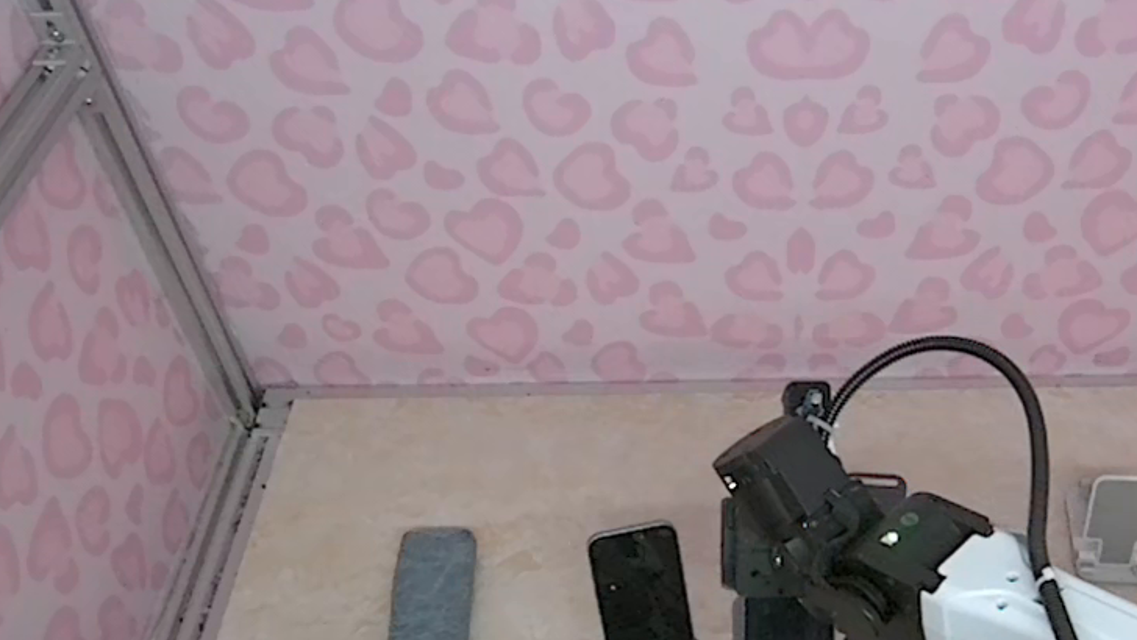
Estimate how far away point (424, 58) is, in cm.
98.0
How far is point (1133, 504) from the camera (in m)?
1.031
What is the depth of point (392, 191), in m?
1.076
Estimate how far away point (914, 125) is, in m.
1.037
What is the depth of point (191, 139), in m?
1.028
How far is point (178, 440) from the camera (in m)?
1.154
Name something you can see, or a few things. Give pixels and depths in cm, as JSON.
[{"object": "phone on left rear stand", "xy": [639, 573], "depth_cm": 91.0}, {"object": "grey foam pad", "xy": [430, 608], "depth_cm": 102.0}]
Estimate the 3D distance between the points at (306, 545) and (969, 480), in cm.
64.4
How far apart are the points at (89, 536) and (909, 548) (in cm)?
74.6
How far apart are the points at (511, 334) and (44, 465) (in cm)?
44.3
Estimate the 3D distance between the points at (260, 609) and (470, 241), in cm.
39.5
